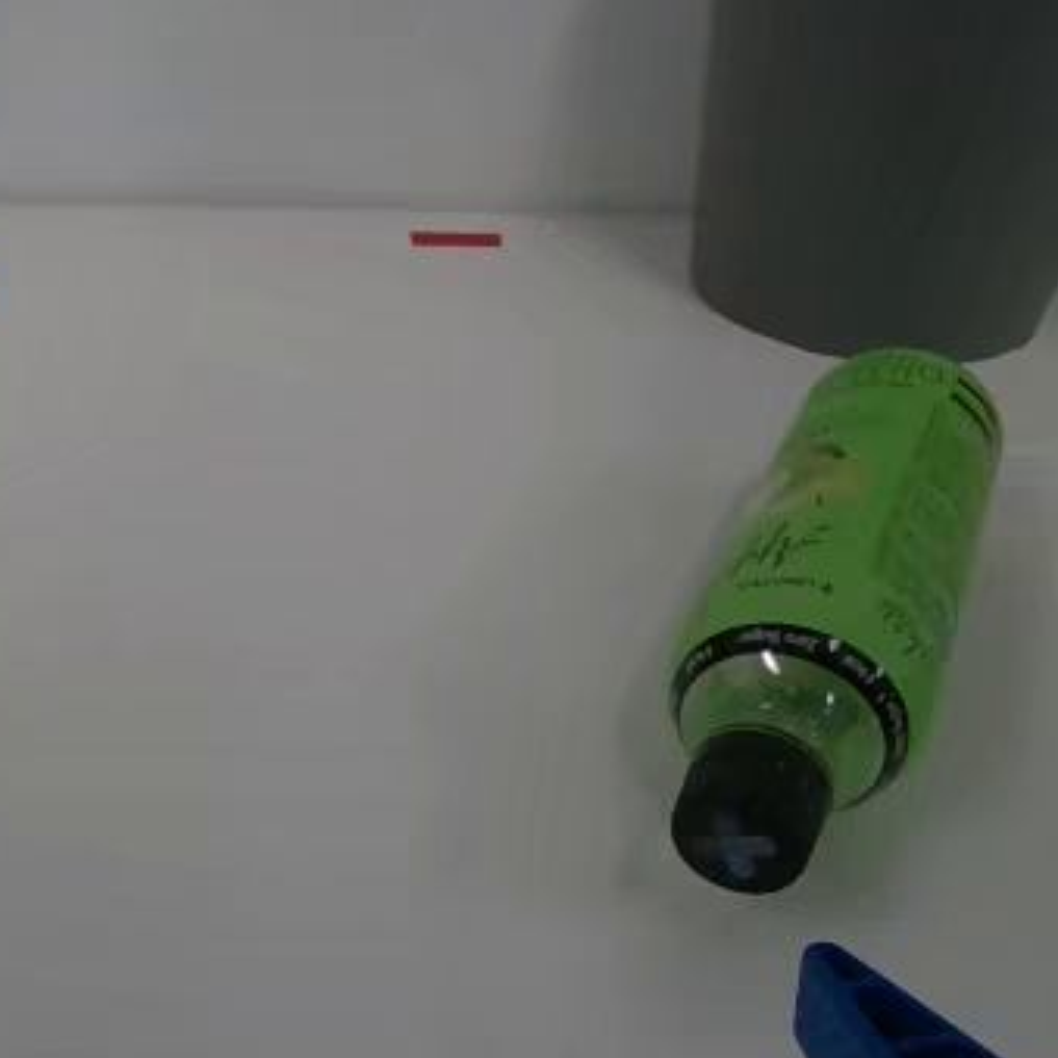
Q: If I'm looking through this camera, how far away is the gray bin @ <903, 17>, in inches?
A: 17.1 inches.
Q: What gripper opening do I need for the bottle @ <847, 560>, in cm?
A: 5.8 centimetres.
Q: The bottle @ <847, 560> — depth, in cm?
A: 29.2 centimetres.
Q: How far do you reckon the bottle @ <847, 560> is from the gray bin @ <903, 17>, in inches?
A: 10.3 inches.
